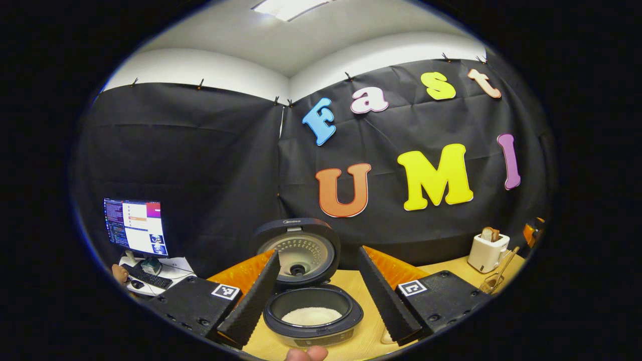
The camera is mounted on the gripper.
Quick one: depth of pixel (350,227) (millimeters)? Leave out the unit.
706
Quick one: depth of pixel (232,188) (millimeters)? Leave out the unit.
827
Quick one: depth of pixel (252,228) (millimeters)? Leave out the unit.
828
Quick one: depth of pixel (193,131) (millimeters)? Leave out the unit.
626
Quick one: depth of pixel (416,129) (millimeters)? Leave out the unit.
572
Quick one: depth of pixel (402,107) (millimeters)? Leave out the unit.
609
